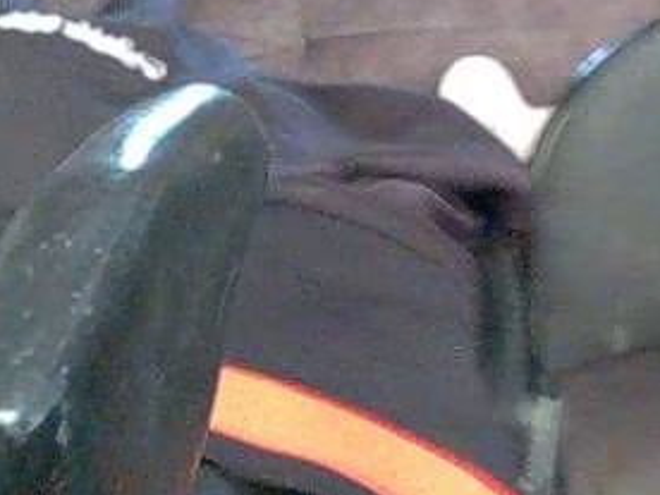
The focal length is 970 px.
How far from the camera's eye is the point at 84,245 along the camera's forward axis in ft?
0.229

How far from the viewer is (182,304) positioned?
0.079 m

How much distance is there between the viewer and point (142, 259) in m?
0.071

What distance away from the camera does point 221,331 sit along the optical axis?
0.091 m

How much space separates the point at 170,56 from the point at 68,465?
0.282 m

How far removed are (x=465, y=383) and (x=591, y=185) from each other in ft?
1.068

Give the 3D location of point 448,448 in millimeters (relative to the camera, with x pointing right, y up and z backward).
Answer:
(29, -47, -235)

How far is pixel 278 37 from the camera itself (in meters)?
1.040

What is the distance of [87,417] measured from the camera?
0.065 meters

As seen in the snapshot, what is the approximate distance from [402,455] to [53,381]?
17.3cm

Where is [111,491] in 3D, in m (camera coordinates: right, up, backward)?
(-0.015, -0.016, -0.070)

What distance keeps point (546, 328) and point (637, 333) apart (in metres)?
0.058

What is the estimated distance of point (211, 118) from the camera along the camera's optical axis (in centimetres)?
9.1

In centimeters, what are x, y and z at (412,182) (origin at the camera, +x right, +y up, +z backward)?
(2.7, 2.1, -31.6)

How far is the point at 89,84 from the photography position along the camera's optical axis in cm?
30.0

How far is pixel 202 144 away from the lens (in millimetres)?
86

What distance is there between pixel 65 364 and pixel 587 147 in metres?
0.518
